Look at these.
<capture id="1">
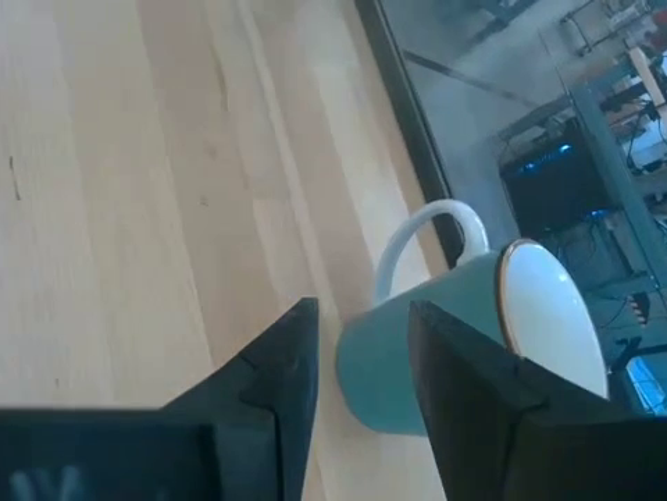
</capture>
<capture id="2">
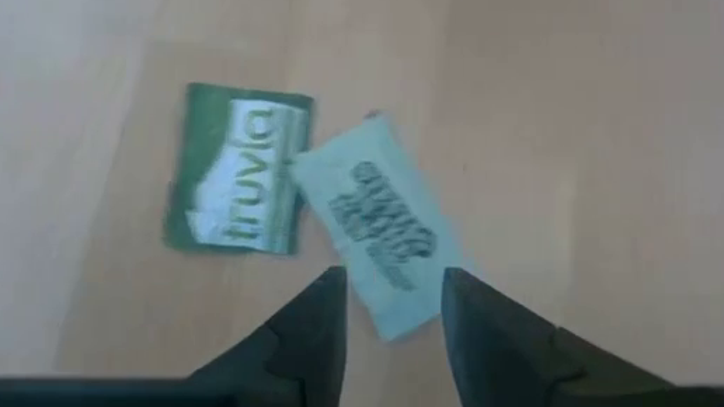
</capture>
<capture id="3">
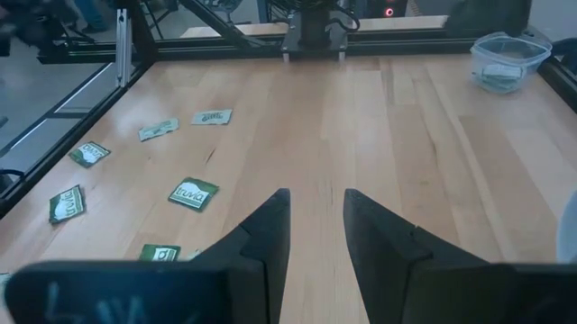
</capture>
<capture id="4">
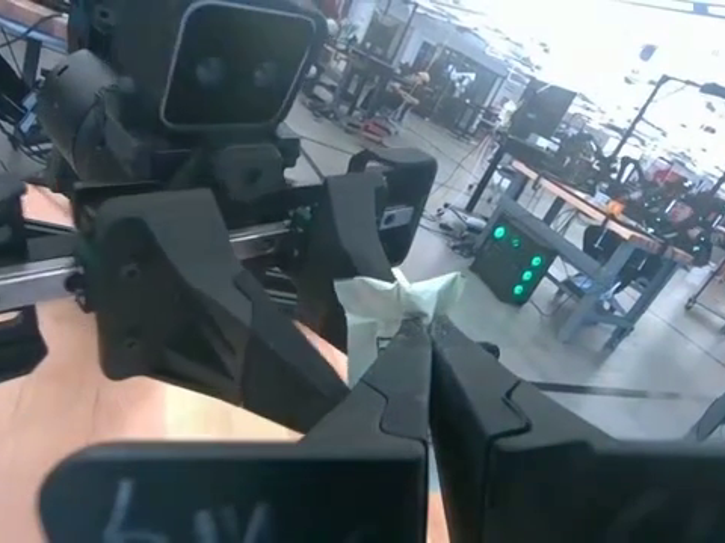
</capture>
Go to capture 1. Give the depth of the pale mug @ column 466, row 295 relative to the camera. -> 8.3 in
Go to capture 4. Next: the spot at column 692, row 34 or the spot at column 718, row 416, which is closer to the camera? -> The spot at column 718, row 416
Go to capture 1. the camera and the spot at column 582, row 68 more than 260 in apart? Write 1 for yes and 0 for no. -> 0
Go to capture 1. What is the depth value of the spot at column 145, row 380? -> 7.8 in
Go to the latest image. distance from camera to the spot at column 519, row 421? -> 2.5 in
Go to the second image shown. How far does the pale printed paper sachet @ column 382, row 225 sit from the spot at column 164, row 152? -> 2.8 in
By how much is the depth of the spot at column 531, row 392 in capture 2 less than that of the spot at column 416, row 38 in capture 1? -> 97.9 in
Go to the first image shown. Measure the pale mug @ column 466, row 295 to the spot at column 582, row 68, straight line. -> 142.9 in
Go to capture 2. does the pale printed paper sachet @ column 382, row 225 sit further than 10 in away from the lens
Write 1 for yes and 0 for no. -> 0
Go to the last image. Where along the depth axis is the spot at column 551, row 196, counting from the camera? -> 145.6 in
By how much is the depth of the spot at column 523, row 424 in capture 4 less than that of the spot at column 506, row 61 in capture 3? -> 13.7 in
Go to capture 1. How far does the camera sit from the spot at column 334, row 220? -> 12.7 in
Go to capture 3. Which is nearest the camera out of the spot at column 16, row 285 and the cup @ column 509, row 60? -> The spot at column 16, row 285
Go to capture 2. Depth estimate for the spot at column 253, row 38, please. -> 5.9 in
